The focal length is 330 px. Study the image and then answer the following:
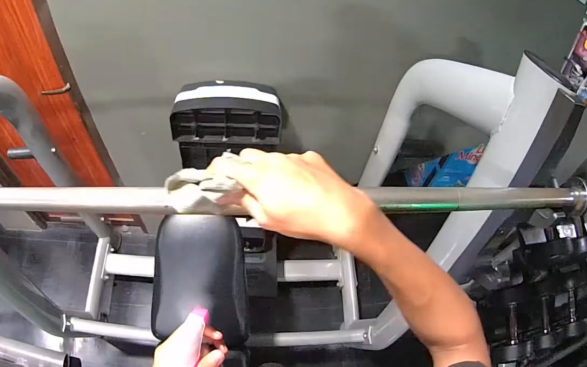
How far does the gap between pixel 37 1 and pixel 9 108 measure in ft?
1.031

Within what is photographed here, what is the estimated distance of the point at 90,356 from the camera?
1.167m

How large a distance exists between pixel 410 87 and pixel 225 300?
2.338 ft

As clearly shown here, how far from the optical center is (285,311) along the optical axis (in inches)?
57.67

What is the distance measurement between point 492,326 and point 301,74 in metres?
1.080

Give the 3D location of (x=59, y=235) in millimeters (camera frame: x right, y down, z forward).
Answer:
(-1273, 286, 1482)

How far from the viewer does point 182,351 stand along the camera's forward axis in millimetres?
301

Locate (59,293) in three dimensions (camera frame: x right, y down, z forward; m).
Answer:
(-1.128, 0.550, 1.266)

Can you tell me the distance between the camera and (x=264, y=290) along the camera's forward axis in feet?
3.907

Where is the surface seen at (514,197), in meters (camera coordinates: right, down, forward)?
(0.352, 0.019, 0.438)

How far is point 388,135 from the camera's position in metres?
0.951

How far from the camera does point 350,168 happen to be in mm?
1184

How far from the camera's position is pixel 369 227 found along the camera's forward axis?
0.278 meters

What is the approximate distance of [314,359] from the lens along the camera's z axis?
121.9 centimetres

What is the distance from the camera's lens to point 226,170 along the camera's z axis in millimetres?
304
